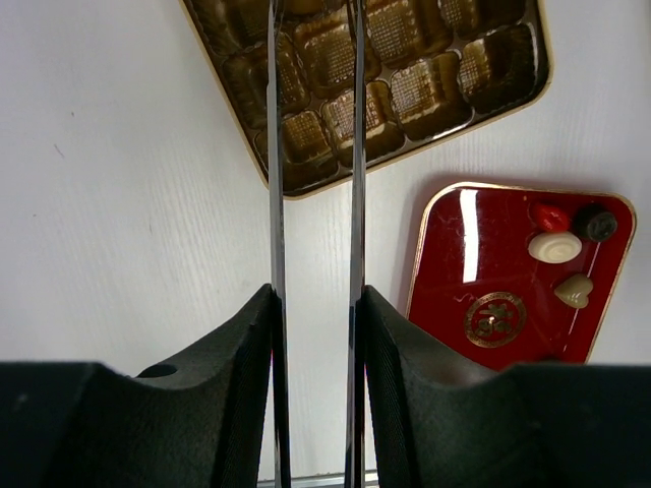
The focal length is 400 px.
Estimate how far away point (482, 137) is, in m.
0.289
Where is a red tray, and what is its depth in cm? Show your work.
Position in the image: (475, 271)
Edges: (414, 266), (613, 288)
Size in pixels = √((613 − 414)² + (288 − 266)²) = 200 px
Physical size ≈ 16.2 cm
Depth = focal length × physical size / size in pixels = 400 × 16.2 / 200 = 32.4 cm
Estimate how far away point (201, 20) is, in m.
0.208
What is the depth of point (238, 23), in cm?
24.3
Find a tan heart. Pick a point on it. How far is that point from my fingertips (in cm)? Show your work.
Where the fingertips would meet: at (317, 295), depth ≈ 14.9 cm
Tan heart: at (573, 292), depth ≈ 32.3 cm
Forward = object depth − fingertip depth = 32.3 − 14.9 = 17.4 cm
Right of the fingertips ≈ 20.5 cm
Down from the fingertips ≈ 1.9 cm
Total distance = √(forward² + right² + down²) = √(17.4² + 20.5² + 1.9²) = 27.0 cm
